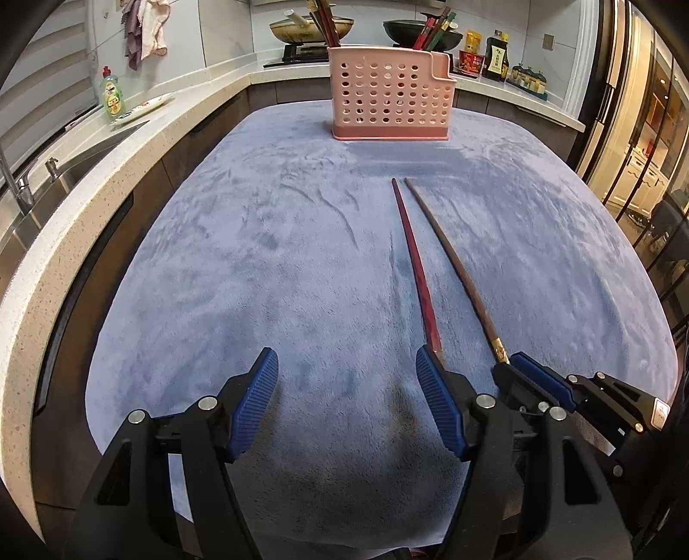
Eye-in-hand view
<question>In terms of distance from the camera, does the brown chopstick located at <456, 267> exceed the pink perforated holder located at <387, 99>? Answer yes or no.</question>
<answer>No.</answer>
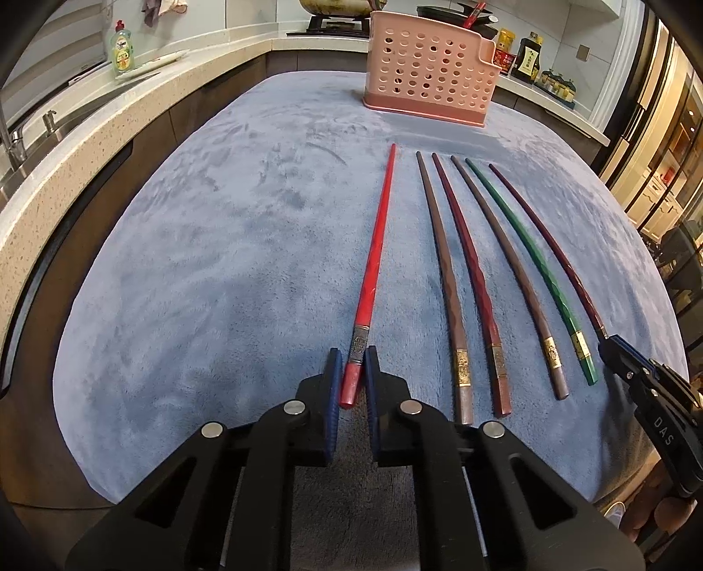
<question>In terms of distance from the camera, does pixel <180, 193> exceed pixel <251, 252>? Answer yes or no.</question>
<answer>Yes.</answer>
